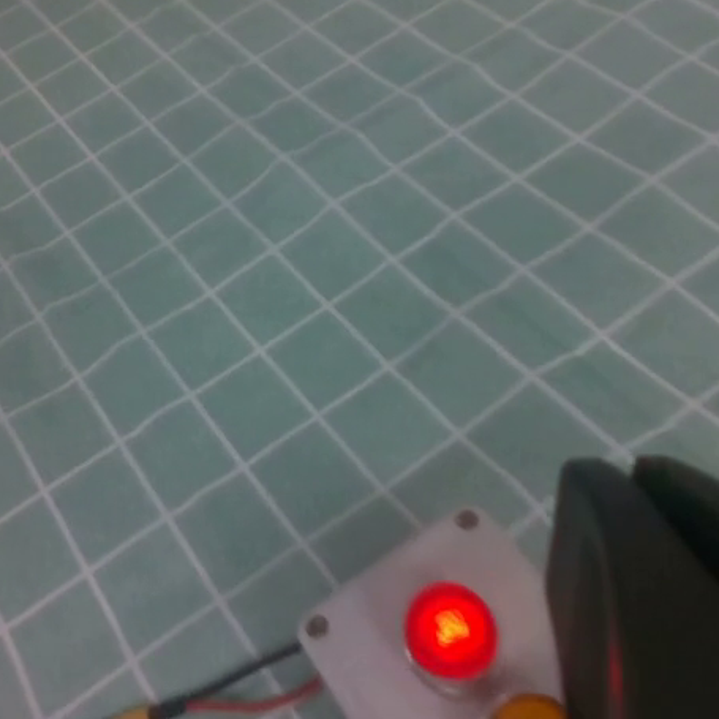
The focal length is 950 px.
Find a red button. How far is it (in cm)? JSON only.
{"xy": [449, 623], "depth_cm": 27.0}
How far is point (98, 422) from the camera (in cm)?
45.3
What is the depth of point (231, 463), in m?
0.42
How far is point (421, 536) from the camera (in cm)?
31.5
